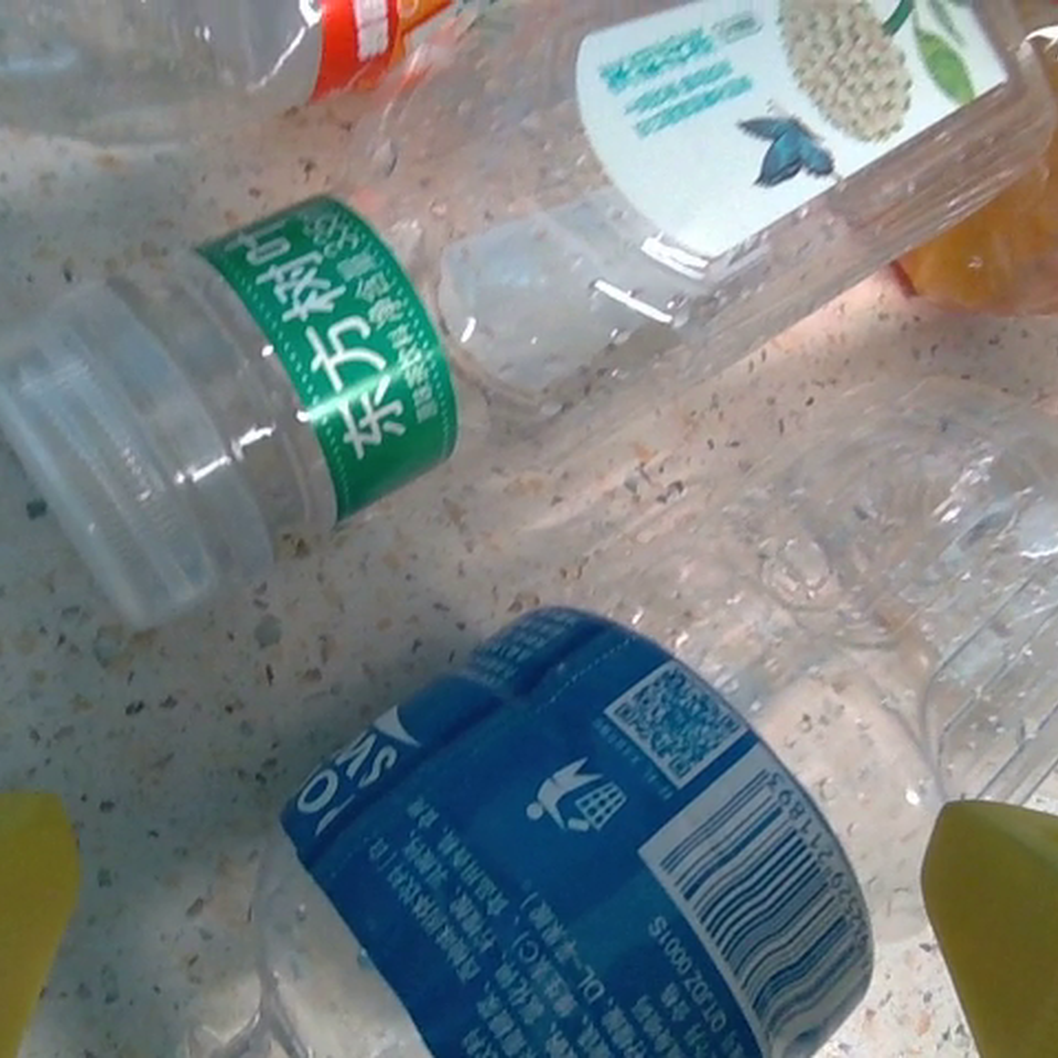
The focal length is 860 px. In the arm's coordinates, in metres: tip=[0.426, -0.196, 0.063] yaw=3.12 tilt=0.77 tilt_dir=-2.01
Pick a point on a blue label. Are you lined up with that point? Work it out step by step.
Blue label: pixel (596, 860)
Where the gripper would land if lowered vertically: (496, 842)
Gap right in the picture ≈ 0.005 m
Gap up in the picture ≈ 0.000 m
Picture right, in the arm's axes = (cos(yaw), sin(yaw)) = (cos(3.12), sin(3.12)) = (-1.000, 0.022)
Picture up, in the arm's axes = (-sin(yaw), cos(yaw)) = (-0.022, -1.000)
Move = gap right × picture right + gap up × picture up = 0.005 × (-1.000, 0.022) + 0.000 × (-0.022, -1.000) = (-0.005, 0.000) m
New position = tip + move = (0.426, -0.196) + (-0.005, 0.000) = (0.421, -0.196) m
Length of the move = √((-0.005)² + 0.000²) = 0.005 m
Lined up (within 0.02 m)? 0.005 < 0.02, so yes
